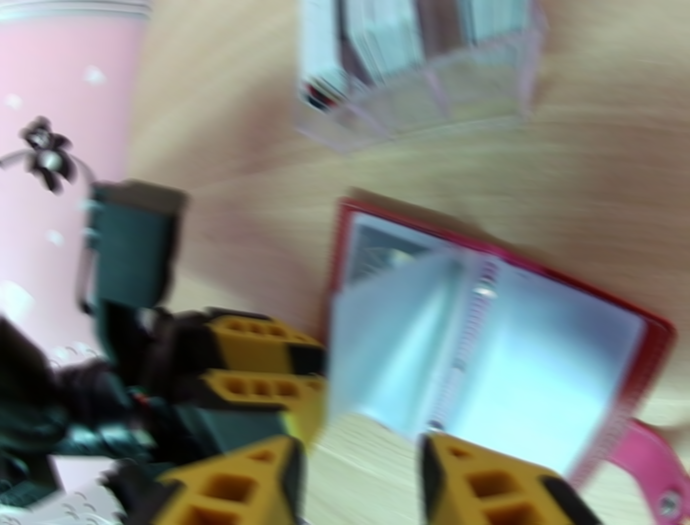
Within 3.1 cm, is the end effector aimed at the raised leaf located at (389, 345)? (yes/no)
yes

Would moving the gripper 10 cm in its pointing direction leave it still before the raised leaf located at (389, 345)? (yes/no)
no

